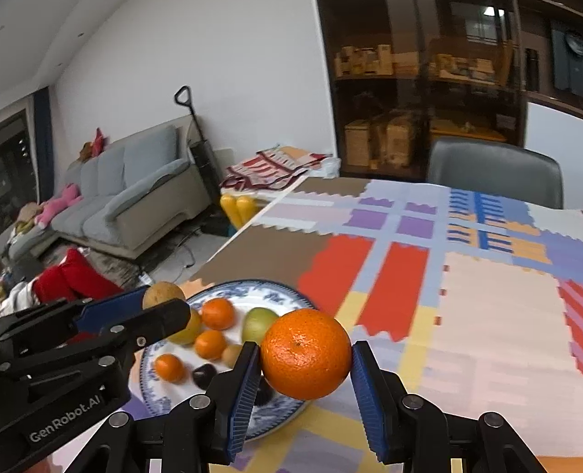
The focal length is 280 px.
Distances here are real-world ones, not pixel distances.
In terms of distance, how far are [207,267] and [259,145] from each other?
5.028 ft

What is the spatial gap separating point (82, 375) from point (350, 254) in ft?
1.206

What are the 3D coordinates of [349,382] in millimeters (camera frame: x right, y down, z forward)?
(53, 133, 231)

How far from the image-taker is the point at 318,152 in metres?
1.650

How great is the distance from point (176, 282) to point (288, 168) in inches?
37.79

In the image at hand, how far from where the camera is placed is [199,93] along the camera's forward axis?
1.773 m

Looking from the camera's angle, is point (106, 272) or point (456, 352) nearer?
point (456, 352)

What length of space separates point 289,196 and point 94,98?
322.5 centimetres

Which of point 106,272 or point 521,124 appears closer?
point 521,124

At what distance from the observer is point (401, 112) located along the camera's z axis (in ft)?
3.798

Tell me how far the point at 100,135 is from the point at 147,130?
1061 mm

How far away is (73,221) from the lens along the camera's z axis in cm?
204.4

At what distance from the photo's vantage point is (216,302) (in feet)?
1.006

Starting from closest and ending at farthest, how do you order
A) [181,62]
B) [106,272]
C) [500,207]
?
[500,207] < [181,62] < [106,272]

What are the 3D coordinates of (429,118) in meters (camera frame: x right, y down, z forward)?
(0.558, -0.513, 1.006)

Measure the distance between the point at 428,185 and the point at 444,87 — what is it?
0.736 m

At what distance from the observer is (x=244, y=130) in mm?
1798

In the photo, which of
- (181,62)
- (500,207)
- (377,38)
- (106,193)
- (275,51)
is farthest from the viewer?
(106,193)

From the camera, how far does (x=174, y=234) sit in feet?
7.065

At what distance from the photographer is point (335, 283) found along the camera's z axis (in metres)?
0.353

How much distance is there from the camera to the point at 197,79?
171.5 cm

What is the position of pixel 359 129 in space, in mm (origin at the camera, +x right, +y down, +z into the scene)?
(313, -512, 1241)

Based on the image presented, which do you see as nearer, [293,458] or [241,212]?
[293,458]
